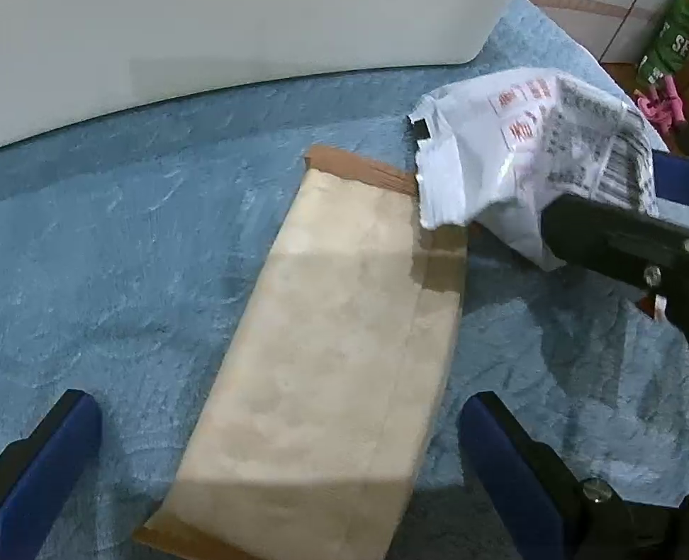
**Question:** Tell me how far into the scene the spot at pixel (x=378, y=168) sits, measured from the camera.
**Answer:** about 12.7cm

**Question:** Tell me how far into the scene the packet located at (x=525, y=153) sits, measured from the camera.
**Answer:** about 10.3cm

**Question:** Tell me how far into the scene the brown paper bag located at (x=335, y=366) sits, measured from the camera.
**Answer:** about 9.8cm

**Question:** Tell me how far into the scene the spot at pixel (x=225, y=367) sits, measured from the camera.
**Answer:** about 9.4cm

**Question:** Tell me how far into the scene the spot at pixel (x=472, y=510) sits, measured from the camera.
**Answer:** about 10.2cm

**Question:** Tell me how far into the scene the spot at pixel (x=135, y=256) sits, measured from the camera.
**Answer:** about 11.3cm

